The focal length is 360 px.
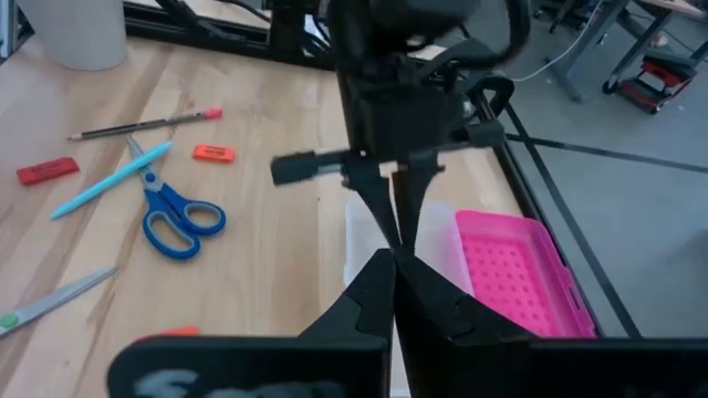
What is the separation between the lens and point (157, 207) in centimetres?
37.7

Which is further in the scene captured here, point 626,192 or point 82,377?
point 626,192

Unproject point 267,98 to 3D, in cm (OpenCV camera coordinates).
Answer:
(-13.6, -15.7, 54.8)

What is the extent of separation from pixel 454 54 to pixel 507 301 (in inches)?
15.59

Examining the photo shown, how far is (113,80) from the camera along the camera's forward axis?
49.6 cm

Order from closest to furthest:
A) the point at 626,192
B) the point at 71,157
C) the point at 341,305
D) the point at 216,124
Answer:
the point at 341,305
the point at 71,157
the point at 216,124
the point at 626,192

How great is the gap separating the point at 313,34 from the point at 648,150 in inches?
112.84

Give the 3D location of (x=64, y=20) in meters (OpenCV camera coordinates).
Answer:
(-0.358, -0.222, 0.436)

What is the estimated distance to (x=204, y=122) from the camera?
48.5 centimetres

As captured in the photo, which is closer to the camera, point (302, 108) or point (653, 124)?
point (302, 108)

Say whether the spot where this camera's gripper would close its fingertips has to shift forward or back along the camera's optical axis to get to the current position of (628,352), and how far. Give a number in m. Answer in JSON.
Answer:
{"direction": "back", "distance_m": 0.075}

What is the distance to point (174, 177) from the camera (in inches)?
16.36

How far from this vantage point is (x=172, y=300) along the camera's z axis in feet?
1.078

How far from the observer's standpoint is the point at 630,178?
222.7 centimetres

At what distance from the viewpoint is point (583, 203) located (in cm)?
195.4

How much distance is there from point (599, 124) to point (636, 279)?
1.373 meters

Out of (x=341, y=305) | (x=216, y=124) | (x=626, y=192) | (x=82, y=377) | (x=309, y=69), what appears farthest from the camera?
(x=626, y=192)

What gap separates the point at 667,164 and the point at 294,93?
295.7 cm

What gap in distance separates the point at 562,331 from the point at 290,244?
32.0 cm

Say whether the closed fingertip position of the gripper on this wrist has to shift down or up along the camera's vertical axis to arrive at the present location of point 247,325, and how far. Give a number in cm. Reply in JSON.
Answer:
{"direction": "down", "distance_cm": 9.7}

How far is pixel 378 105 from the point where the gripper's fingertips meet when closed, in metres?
0.130

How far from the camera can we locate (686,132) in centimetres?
286.5

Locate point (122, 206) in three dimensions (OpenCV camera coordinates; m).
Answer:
(-0.247, 0.005, 0.376)

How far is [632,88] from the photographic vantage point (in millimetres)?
2962

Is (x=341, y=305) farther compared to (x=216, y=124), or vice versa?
(x=216, y=124)

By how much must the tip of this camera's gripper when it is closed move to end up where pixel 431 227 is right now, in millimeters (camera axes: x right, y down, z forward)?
(85, 14, 338)

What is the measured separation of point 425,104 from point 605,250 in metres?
1.979
